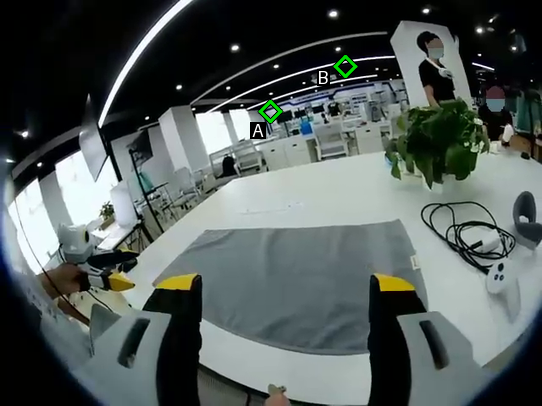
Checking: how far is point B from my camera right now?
442.5 cm
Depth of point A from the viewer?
590.3 cm
